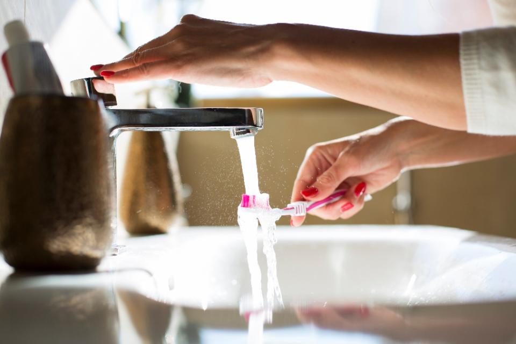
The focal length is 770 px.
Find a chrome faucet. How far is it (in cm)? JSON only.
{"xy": [165, 119], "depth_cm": 65.8}
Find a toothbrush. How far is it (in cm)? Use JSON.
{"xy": [293, 206], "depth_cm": 77.2}
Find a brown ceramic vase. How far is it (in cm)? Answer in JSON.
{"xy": [150, 186], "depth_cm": 84.3}
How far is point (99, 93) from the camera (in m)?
0.642
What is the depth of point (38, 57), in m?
0.593
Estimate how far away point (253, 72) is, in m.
0.689
